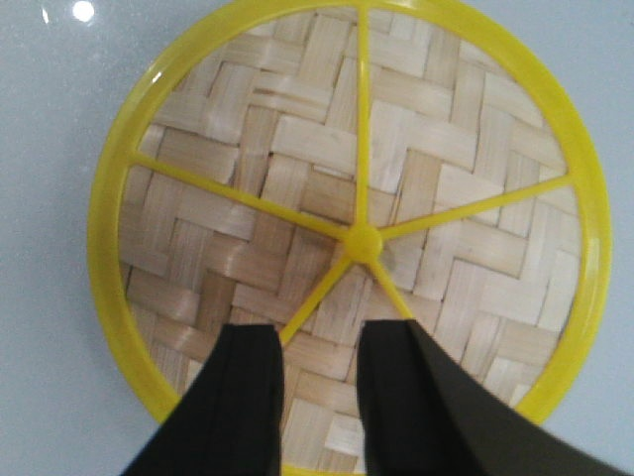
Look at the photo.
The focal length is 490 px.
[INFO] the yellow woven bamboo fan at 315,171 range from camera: 7.4 inches.
